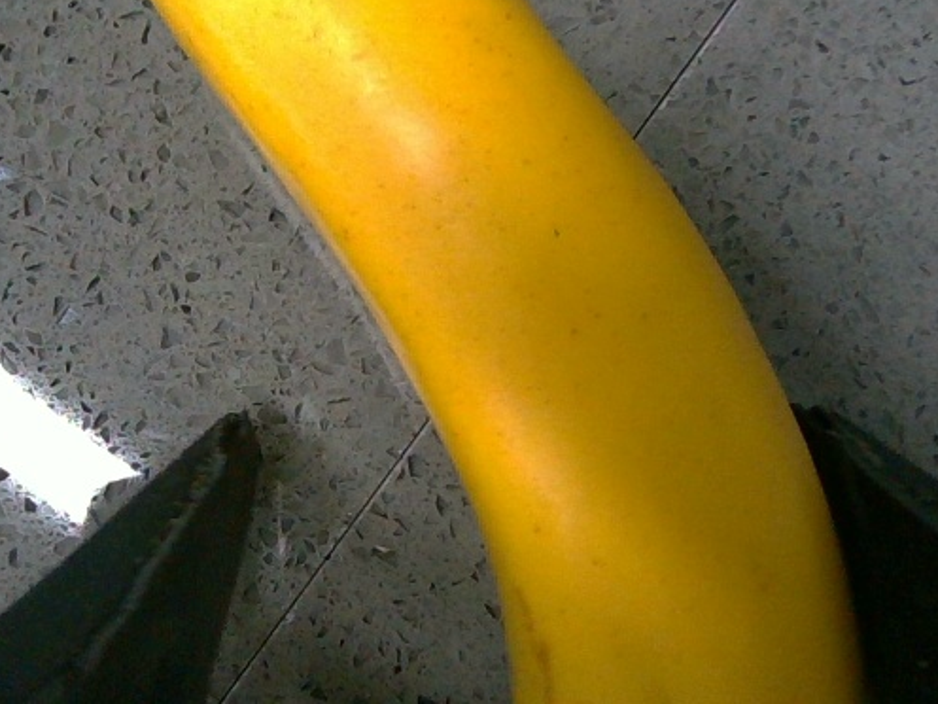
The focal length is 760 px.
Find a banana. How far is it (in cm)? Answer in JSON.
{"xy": [564, 320], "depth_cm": 7.2}
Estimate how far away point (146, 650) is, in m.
0.069
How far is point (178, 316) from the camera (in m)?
0.107
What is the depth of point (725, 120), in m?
0.120
